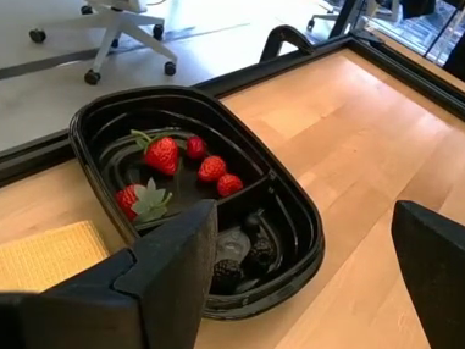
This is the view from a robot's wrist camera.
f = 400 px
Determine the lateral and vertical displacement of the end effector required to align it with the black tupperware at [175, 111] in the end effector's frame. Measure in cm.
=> Left: 10.0 cm; down: 4.3 cm
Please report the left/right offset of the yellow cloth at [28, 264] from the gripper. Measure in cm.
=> Left: 16.4 cm
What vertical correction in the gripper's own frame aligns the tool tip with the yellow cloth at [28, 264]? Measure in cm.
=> Down: 10.1 cm
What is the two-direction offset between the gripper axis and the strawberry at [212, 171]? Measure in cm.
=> Left: 6.0 cm; down: 9.4 cm
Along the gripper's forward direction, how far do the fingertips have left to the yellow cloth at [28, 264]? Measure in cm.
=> 11.8 cm
